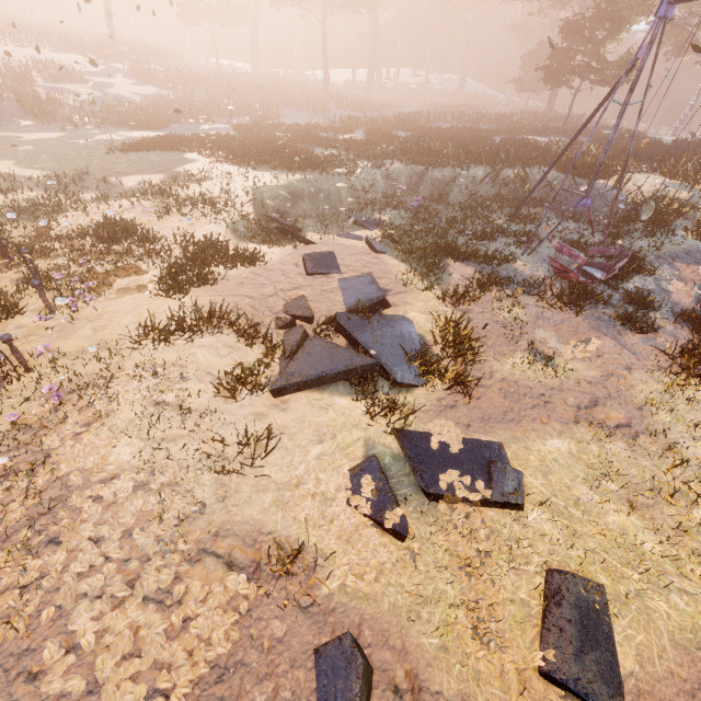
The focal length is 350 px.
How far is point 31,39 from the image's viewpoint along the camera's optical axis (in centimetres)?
3838

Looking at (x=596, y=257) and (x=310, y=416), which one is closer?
(x=310, y=416)

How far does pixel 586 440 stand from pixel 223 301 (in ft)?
24.9

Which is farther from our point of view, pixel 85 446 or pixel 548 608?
pixel 85 446

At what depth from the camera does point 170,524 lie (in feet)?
13.8

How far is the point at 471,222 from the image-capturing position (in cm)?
1379

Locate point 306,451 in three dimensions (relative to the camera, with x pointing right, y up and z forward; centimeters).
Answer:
(-67, -153, 529)

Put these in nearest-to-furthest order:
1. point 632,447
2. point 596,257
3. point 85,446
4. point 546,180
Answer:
point 85,446 < point 632,447 < point 596,257 < point 546,180

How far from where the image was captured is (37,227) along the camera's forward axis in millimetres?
11086

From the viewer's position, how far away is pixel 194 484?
4.62 meters

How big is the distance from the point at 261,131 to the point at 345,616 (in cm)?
2834

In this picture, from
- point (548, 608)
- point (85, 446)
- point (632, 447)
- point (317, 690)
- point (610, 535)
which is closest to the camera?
point (317, 690)

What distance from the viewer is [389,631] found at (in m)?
3.59

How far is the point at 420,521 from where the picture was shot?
177 inches

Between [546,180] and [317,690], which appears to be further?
[546,180]

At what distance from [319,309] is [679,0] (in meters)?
10.6

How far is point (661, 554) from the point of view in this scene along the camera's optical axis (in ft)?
14.0

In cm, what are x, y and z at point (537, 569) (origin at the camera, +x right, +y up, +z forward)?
(219, -256, 410)

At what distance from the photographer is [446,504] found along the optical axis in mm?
4660

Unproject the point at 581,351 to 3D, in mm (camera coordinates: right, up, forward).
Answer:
(5324, -13, 8094)

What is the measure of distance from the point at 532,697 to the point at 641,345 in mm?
7877

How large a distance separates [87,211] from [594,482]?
51.0 ft

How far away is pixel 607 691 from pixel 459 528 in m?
1.80
